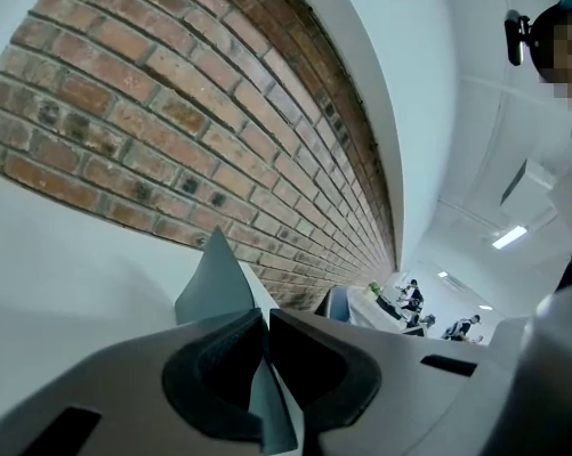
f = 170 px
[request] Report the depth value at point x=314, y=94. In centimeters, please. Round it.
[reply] Its depth is about 42 centimeters.
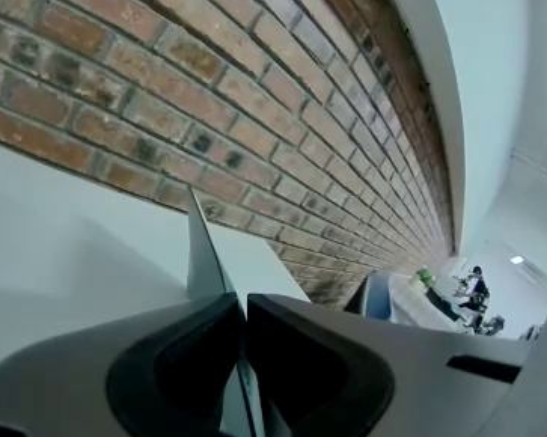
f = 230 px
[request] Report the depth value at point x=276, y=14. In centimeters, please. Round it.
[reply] Its depth is about 31 centimeters.
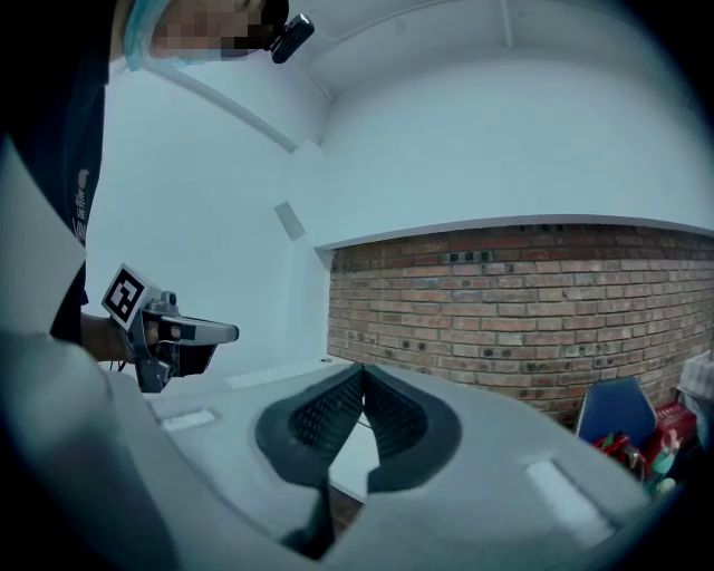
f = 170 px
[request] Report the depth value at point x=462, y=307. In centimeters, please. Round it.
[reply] Its depth is about 67 centimeters.
